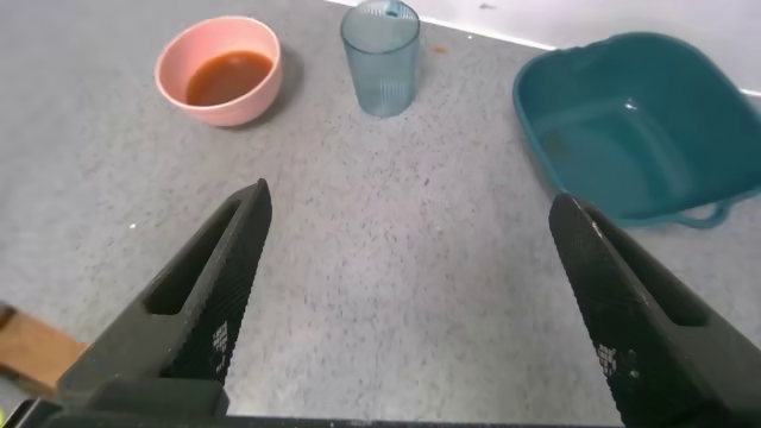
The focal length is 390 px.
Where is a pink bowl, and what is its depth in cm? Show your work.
Pixel: (222, 35)
Endpoints: (155, 71), (281, 71)
Span in the image = 281 - 155 = 126 px
Real span ≈ 15.0 cm
Depth = focal length · real span / span in the image = 390 · 15.0 / 126 = 46.4 cm
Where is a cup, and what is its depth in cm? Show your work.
Pixel: (382, 23)
Endpoints: (347, 58), (415, 58)
Span in the image = 415 - 347 = 68 px
Real span ≈ 7.2 cm
Depth = focal length · real span / span in the image = 390 · 7.2 / 68 = 41.3 cm
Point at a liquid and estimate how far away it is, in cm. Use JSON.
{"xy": [233, 71], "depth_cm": 50.4}
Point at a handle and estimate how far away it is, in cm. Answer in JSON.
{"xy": [698, 224], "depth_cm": 32.9}
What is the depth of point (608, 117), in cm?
46.2
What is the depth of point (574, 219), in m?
0.11
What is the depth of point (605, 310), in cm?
9.4
